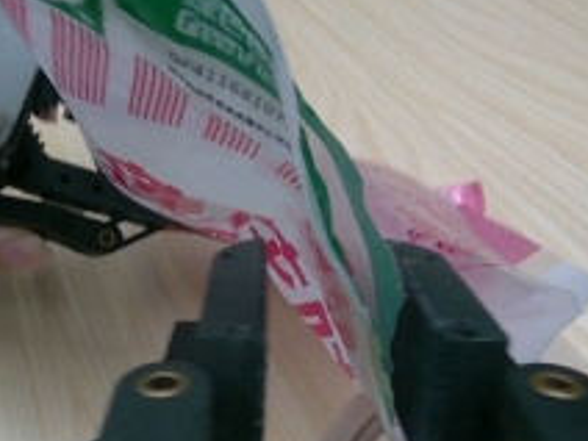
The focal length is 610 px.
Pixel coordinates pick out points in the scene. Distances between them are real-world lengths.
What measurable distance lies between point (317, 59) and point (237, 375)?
0.322 metres

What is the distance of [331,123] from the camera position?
334 mm

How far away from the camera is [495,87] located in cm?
34.0

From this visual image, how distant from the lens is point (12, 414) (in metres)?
0.240

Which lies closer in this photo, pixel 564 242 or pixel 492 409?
pixel 492 409

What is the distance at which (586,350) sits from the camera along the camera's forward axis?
234mm

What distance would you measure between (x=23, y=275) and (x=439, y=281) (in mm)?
249

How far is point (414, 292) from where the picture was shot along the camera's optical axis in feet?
0.288

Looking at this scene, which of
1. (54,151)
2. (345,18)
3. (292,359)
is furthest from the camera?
(345,18)

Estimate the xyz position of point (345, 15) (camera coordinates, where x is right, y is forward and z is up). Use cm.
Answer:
(3.3, 40.0, 13.3)

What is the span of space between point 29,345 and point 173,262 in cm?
7.4

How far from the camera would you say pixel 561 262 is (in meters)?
0.261

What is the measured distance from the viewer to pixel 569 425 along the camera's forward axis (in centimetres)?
6.3

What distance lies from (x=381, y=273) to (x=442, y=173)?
219 millimetres

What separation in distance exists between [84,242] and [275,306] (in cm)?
9.7

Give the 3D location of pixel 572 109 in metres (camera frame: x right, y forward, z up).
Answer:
(0.145, 0.322, 0.057)

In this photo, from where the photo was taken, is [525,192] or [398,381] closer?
[398,381]

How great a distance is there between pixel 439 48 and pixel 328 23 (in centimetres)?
7.5

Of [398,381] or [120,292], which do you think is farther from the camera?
[120,292]

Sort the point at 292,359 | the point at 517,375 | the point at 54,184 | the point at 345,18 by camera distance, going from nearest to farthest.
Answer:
the point at 517,375 → the point at 54,184 → the point at 292,359 → the point at 345,18

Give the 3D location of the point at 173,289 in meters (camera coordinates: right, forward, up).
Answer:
(-0.055, 0.272, -0.032)

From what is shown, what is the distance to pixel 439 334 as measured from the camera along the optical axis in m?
0.076

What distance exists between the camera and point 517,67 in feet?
1.142
